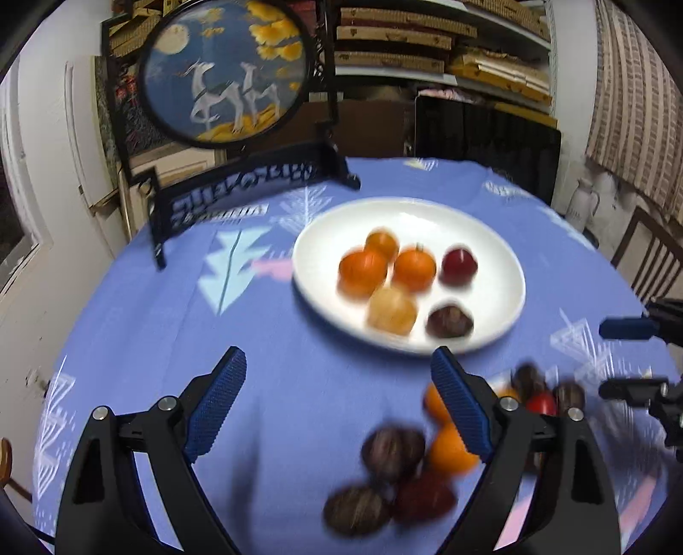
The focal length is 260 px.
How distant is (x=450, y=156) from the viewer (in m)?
1.060

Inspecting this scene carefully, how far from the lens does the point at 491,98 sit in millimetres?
979

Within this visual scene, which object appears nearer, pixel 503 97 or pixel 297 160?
pixel 297 160

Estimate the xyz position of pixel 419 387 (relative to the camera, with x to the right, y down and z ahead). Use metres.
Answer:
(0.065, 0.085, 0.189)

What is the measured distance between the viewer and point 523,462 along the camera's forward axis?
0.042 meters

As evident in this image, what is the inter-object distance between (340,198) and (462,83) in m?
1.128

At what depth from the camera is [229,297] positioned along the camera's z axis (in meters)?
0.272

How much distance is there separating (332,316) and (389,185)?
388mm

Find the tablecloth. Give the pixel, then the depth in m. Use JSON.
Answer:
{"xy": [149, 333], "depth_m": 0.230}

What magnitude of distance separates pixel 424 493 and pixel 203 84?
0.519 m

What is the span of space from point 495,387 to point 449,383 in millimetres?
135

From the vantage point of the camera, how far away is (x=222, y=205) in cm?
42.0

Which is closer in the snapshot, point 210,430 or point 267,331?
point 210,430

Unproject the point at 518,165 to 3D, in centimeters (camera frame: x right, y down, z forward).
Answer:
(96.1, -60.9, 105.0)

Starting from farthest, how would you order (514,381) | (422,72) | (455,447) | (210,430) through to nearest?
1. (422,72)
2. (514,381)
3. (455,447)
4. (210,430)

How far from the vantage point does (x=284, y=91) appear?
0.361 meters

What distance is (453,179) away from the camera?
522mm

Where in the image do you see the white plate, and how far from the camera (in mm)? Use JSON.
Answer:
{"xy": [507, 273], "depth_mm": 254}

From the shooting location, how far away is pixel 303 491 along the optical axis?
0.131 meters
